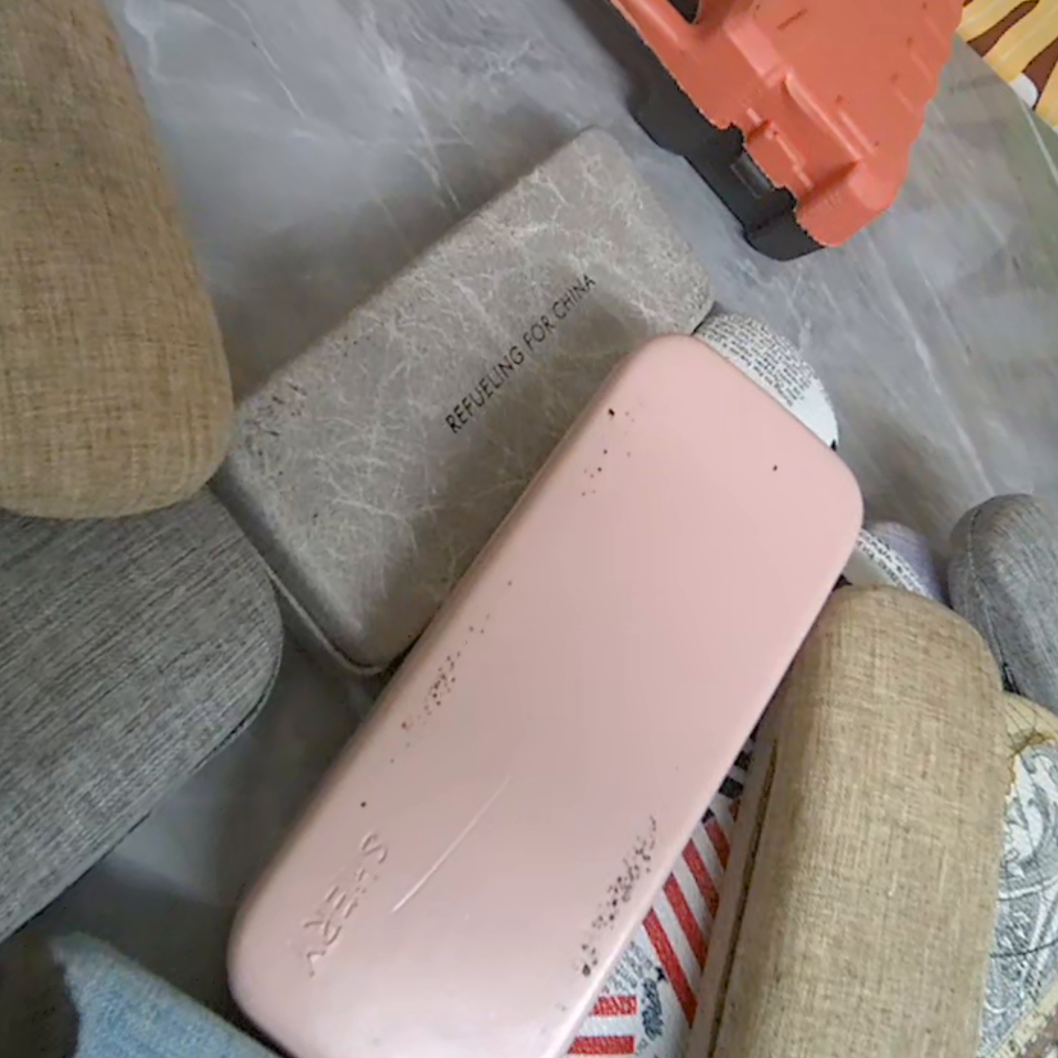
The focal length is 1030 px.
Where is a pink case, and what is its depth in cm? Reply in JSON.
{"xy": [466, 873], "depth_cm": 20.6}
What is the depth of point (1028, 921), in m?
0.271
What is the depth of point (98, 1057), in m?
0.168
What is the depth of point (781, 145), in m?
0.349
